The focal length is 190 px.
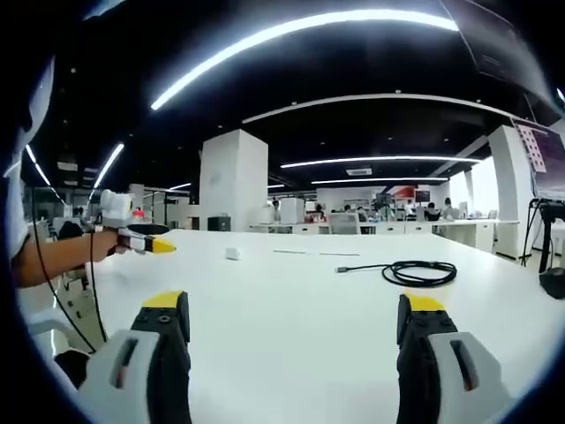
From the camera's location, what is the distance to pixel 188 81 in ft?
5.664

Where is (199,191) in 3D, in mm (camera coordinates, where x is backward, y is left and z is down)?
(-3884, 2154, -562)

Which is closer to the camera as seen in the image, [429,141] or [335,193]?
[429,141]

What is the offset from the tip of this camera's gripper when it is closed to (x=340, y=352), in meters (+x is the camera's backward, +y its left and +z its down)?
(-0.006, -0.033, 0.072)

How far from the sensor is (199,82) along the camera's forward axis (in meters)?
2.001

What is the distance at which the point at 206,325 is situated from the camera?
0.173m

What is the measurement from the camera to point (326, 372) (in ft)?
0.357

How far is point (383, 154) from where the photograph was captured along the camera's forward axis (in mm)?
4733

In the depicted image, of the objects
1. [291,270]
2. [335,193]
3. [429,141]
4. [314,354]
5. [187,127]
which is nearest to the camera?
[314,354]

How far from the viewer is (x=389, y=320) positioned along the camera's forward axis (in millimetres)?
176

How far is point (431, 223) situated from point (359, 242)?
7.364 feet

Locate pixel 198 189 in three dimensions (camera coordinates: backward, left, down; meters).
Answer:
(-3.928, 2.206, -0.611)

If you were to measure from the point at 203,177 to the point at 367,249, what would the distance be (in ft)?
12.844

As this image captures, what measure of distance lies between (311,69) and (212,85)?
149.9 cm

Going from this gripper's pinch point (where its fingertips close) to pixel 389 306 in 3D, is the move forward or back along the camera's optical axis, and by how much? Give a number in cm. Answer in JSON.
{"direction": "forward", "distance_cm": 8.2}

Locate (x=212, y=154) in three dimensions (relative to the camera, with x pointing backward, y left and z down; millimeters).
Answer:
(-3644, 1753, -1344)

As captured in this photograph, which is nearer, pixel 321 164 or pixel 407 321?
pixel 407 321

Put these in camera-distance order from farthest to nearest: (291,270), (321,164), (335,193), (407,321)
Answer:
(335,193) → (321,164) → (291,270) → (407,321)

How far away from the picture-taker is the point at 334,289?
30.0 centimetres

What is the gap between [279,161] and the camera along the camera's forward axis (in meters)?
5.571

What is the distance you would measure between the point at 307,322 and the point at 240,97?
10.773 ft

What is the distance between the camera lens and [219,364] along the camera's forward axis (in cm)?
11.2

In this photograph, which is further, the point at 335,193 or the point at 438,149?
the point at 335,193

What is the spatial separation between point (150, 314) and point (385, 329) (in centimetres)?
21.4

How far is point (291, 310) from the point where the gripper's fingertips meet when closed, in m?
0.126

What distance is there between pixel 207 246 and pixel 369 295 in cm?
73.4

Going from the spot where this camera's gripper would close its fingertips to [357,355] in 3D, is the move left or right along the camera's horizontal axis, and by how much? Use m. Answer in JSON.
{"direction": "right", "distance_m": 0.048}
